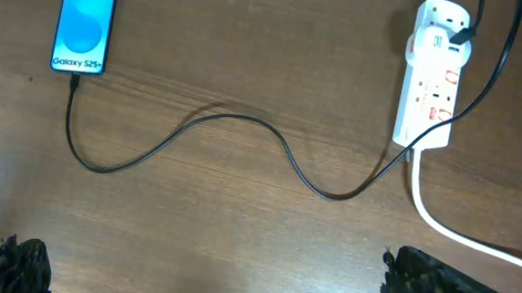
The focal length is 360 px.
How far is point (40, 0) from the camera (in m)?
0.523
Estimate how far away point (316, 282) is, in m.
0.460
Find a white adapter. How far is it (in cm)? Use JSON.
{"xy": [437, 58], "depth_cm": 45.1}
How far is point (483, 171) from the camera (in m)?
0.482
